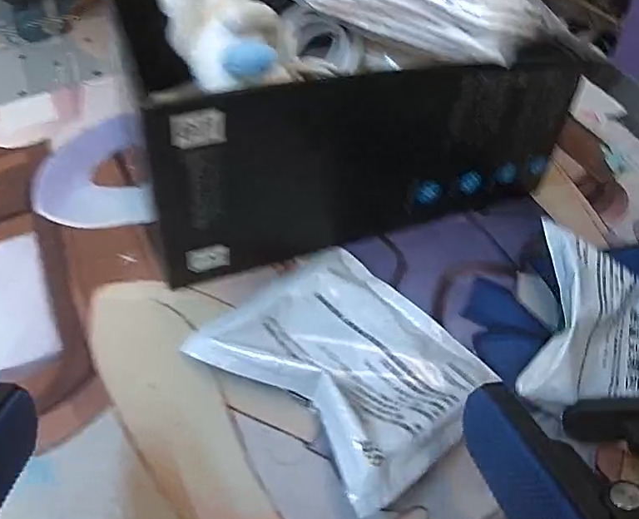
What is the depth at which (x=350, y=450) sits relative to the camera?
12.2cm

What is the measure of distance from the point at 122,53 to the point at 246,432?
12.1 cm

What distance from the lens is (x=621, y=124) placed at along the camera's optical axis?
29.9 centimetres

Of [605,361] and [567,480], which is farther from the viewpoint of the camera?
[605,361]

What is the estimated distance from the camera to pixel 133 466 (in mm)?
130

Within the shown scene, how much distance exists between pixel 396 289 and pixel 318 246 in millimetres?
33

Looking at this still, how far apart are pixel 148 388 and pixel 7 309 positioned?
6.4 cm

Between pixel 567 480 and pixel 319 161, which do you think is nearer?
pixel 567 480

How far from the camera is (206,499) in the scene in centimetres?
12.7

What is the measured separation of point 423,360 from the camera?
0.513 feet

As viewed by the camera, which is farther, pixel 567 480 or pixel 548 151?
pixel 548 151

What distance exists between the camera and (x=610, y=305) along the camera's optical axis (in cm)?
16.6

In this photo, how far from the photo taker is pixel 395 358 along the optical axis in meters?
0.156

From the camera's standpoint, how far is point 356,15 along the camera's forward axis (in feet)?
0.634

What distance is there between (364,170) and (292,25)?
0.315 feet

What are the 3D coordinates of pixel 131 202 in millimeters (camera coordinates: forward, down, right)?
(200, -23, -77)

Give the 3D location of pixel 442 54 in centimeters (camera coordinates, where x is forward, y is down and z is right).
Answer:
(17.9, -7.6, 4.8)

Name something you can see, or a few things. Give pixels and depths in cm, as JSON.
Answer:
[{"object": "box", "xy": [339, 177], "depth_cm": 16.7}, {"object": "printed mat", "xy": [170, 518], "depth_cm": 12.2}]
